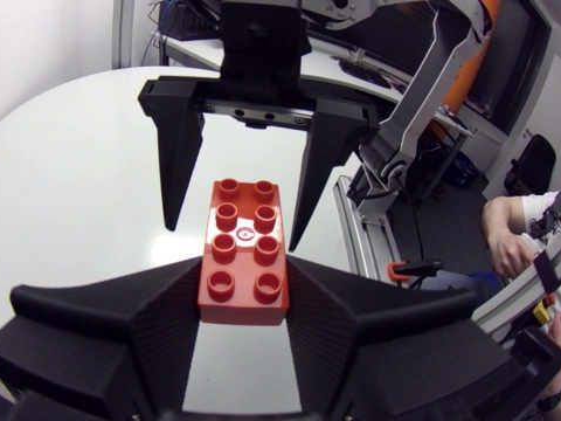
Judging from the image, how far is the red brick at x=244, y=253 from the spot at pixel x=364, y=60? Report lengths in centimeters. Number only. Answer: 207.1
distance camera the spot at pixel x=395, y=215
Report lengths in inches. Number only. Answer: 68.3
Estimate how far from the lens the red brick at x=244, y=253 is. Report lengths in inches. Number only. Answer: 4.0
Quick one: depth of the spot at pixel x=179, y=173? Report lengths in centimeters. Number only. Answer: 14.4
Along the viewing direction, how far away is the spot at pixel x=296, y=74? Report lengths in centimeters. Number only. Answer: 14.7
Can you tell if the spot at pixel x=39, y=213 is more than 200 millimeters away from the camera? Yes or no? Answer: yes
